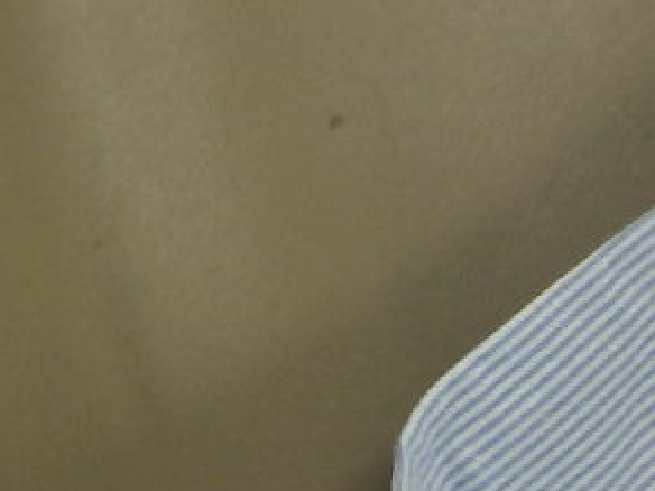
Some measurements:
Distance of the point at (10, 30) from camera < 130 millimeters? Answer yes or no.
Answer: no
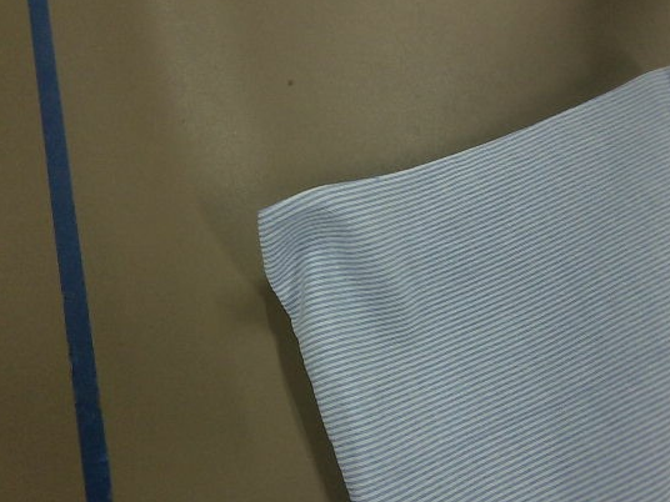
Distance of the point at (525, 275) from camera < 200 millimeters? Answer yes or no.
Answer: no
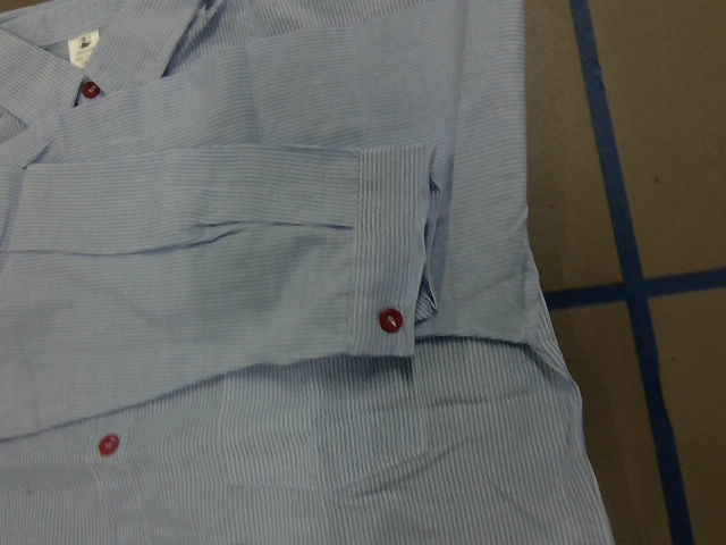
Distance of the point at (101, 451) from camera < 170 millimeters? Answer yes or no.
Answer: no
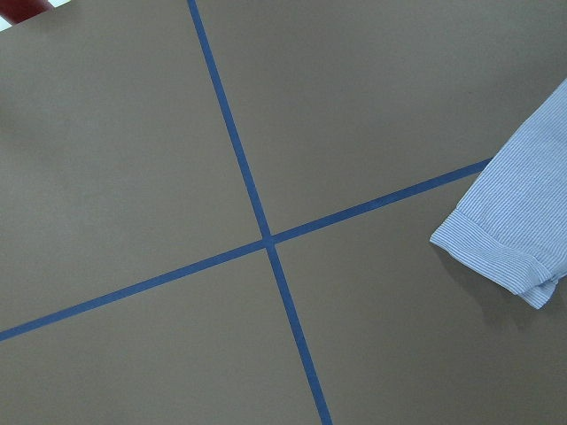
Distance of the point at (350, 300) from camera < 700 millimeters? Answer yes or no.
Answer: yes
